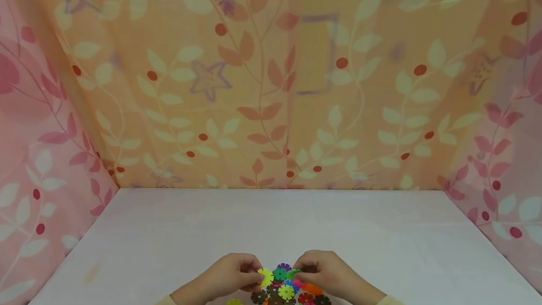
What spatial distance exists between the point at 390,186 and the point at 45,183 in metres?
0.902

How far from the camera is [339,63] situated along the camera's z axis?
1.871 feet

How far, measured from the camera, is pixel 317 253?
428 millimetres

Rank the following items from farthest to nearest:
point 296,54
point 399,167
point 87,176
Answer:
point 399,167, point 87,176, point 296,54

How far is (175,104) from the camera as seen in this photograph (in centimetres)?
61.6

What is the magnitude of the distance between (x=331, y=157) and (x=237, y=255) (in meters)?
0.417

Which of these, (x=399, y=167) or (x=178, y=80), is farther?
(x=399, y=167)

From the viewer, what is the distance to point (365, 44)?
0.552 meters

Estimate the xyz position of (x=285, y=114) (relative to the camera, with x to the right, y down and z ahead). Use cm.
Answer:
(3.3, -10.2, 62.2)

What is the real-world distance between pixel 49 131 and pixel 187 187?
401 mm

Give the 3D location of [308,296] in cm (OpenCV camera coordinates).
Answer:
(7.4, 31.6, 48.2)

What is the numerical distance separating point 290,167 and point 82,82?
1.918 ft

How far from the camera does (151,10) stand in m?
0.499

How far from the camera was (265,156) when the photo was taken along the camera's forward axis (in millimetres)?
705

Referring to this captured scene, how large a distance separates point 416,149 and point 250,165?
45.0 centimetres

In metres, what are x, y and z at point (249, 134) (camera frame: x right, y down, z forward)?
(-0.056, -0.053, 0.665)

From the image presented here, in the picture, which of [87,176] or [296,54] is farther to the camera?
[87,176]

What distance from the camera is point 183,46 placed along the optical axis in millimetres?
540

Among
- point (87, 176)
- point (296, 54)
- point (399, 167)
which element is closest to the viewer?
point (296, 54)

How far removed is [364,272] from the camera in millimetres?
545

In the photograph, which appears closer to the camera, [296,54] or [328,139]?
[296,54]

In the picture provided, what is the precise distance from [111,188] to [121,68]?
40.6cm

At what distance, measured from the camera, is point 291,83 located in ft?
1.941
